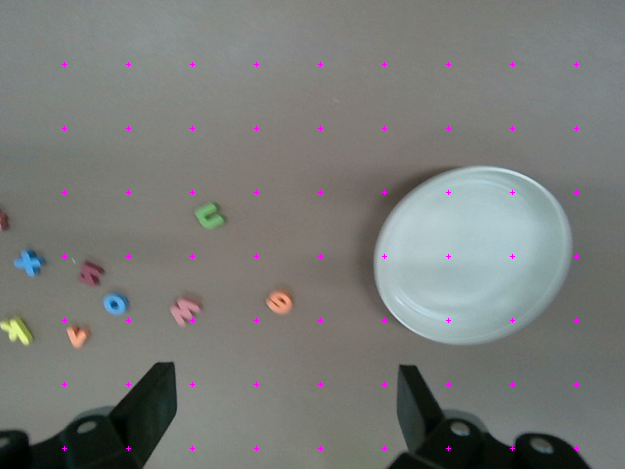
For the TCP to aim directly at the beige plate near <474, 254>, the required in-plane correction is 18.6 centimeters right and 1.1 centimeters up.
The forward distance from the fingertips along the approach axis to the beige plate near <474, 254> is 24.6 centimeters.
